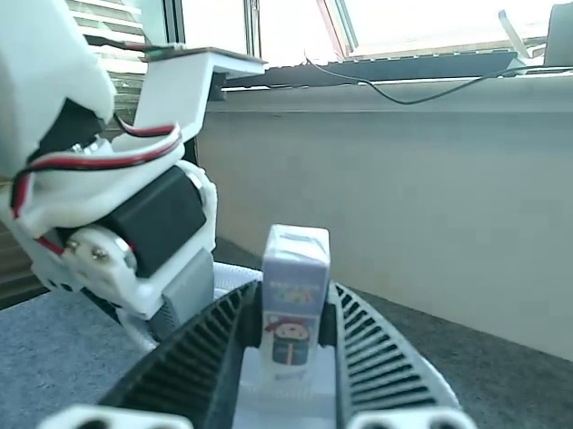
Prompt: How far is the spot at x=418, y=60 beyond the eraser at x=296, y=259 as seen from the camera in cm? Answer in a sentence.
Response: The depth of the spot at x=418, y=60 exceeds that of the eraser at x=296, y=259 by 29.7 cm.

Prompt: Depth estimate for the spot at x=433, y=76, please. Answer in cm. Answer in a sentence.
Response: The spot at x=433, y=76 appears at a camera distance of 40.2 cm.

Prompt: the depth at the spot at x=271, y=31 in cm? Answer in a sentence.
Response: Measured from the camera, the spot at x=271, y=31 is 84.6 cm away.

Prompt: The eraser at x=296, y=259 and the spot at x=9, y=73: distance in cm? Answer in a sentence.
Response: The straight-line distance between the eraser at x=296, y=259 and the spot at x=9, y=73 is 8.4 cm.

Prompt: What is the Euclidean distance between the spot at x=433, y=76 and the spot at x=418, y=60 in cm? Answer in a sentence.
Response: The estimated distance from the spot at x=418, y=60 to the spot at x=433, y=76 is 2.3 cm.

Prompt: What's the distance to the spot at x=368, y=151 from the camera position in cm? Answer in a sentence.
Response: The spot at x=368, y=151 lies at roughly 49.2 cm from the camera.

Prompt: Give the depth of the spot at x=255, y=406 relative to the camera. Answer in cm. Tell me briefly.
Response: The spot at x=255, y=406 is at a depth of 12.4 cm.

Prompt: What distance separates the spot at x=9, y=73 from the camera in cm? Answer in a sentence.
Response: The picture puts the spot at x=9, y=73 at a depth of 10.0 cm.

